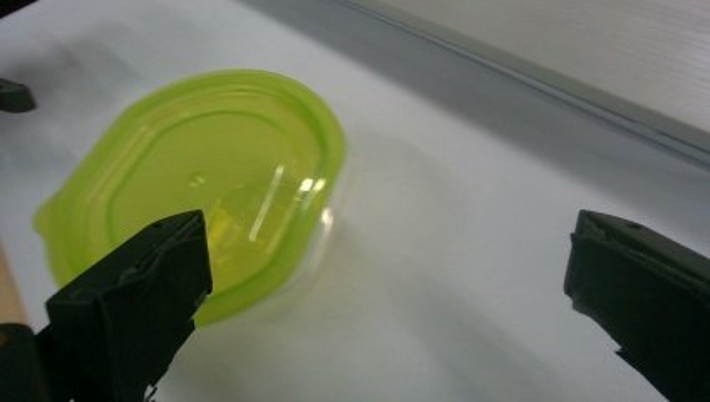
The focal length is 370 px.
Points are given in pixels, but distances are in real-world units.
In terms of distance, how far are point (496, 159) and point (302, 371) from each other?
134 mm

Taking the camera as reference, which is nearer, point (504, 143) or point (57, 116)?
point (504, 143)

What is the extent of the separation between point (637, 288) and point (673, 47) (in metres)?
0.177

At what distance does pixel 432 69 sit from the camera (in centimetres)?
22.2

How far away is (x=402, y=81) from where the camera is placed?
22.1 cm

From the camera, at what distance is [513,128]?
190 mm

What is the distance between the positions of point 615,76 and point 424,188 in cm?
10.7

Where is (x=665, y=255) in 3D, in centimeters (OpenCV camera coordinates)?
(5.7, 1.0, 6.6)

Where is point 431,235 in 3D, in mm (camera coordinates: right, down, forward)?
(36, 16, 169)

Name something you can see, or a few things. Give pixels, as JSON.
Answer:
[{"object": "container", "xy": [201, 176]}]

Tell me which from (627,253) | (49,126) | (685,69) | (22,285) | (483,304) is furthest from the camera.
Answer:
(49,126)

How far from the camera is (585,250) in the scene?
0.257 feet

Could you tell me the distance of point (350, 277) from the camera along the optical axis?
165mm

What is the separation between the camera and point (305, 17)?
0.885ft

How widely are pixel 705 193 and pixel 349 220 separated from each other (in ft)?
0.511

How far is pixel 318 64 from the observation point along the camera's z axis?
0.241m

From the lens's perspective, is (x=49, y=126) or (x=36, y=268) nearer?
(x=36, y=268)

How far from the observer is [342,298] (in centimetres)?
16.1
